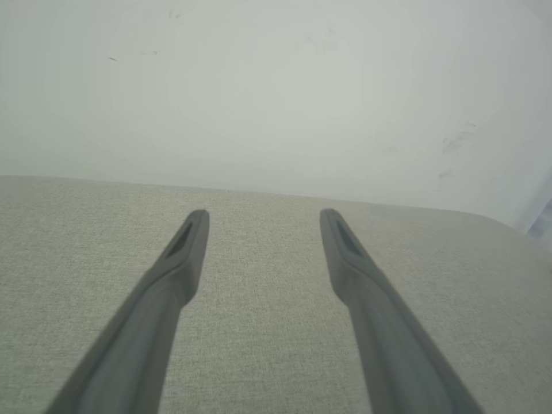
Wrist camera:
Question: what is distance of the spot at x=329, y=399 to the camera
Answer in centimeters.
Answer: The spot at x=329, y=399 sits about 20.5 centimetres away.

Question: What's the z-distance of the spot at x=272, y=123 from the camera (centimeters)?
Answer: Close to 62.1 centimetres.

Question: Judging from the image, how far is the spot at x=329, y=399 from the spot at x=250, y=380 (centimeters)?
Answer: roughly 5.9 centimetres

